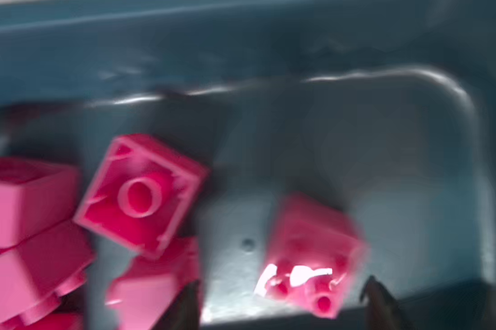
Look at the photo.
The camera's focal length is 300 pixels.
am I lined up on the pink brick at <142, 192> to within 2.5 centimeters
Format: JSON
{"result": false}
At what distance from the camera does the pink brick at <142, 192> appear? In centimeters, please. Format: JSON
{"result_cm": 11.3}
